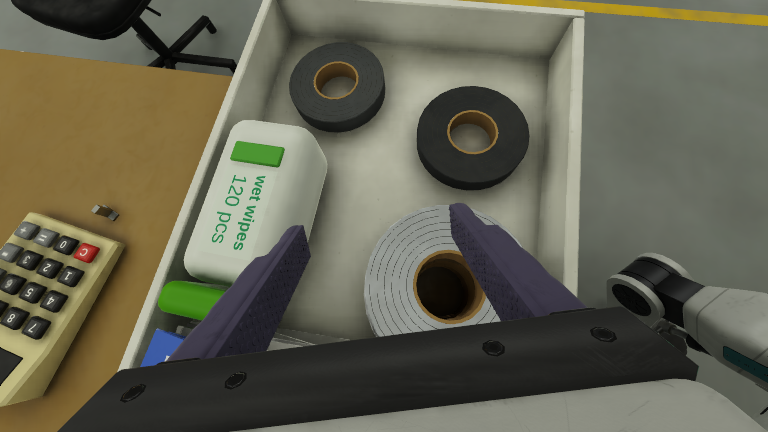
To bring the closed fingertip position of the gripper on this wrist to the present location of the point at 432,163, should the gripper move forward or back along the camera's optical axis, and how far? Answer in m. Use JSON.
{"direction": "forward", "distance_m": 0.197}

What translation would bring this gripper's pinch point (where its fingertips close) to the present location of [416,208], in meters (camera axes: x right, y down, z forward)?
(0.048, -0.020, 0.211)

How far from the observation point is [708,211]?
112.8 centimetres

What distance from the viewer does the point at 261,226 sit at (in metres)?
0.321

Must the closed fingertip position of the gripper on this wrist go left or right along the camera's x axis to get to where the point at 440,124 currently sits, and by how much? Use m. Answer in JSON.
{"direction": "right", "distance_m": 0.082}

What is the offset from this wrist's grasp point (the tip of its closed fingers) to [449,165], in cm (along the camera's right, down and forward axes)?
(9.0, -7.7, 19.5)

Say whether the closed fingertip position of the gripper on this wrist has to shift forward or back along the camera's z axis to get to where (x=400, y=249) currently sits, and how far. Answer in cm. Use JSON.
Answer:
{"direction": "forward", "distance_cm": 9.0}

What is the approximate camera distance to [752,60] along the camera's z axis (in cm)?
128.9

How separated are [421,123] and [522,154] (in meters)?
0.140

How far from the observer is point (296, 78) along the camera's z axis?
1.513 ft

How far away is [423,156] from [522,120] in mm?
143

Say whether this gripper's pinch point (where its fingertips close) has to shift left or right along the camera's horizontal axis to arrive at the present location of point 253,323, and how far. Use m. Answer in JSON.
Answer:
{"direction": "left", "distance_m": 0.047}

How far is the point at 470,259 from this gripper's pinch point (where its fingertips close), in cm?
6.9

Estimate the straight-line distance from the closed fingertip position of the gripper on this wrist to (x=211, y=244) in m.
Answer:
0.210

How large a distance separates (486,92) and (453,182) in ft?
0.464

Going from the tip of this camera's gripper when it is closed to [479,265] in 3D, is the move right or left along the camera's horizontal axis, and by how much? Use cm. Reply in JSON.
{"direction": "right", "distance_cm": 5.0}

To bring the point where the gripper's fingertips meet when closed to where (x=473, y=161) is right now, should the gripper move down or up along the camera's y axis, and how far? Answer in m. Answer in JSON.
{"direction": "up", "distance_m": 0.082}

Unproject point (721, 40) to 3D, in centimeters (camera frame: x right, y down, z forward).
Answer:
(146.8, -76.3, 132.8)

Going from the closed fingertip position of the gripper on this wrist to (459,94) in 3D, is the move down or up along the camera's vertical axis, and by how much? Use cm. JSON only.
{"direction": "up", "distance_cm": 18.2}

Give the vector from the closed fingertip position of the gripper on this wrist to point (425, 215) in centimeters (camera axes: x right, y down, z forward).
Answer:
(4.5, -1.1, 9.8)
